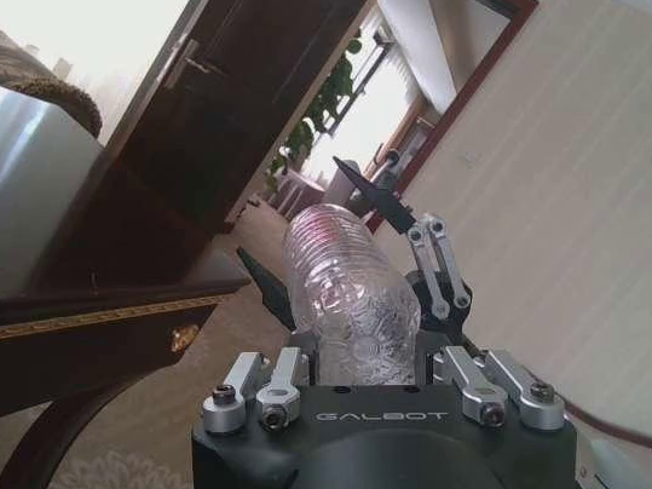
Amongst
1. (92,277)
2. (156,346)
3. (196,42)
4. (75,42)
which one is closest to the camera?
(92,277)

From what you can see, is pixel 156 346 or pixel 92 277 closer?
pixel 92 277

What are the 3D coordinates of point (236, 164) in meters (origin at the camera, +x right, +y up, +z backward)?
(-0.489, 0.443, -2.606)

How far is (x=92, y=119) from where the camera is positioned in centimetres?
128.0

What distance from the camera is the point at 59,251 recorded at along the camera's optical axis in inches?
16.61

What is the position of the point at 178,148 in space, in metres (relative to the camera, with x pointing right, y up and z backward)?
(-0.705, 0.462, -2.279)

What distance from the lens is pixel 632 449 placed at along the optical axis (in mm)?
2053

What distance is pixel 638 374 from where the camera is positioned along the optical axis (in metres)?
2.047

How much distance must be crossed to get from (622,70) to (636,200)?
590 millimetres

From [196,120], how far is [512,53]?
1544mm

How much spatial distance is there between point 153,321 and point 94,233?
4.31 inches

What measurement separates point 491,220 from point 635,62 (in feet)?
3.085

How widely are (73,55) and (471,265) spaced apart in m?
2.501

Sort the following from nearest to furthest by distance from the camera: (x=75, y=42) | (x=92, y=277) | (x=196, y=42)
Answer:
1. (x=92, y=277)
2. (x=196, y=42)
3. (x=75, y=42)

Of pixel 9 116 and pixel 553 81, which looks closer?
pixel 9 116

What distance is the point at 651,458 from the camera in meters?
2.031

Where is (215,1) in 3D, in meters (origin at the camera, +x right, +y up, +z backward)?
(-0.457, 1.009, -1.953)

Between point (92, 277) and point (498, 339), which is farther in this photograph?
point (498, 339)

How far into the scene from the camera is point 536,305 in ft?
7.179

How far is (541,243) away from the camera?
217.9 centimetres

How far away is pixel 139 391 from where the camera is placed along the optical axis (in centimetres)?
152.8

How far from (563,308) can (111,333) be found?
2135 mm

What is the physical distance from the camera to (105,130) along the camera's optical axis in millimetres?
2149
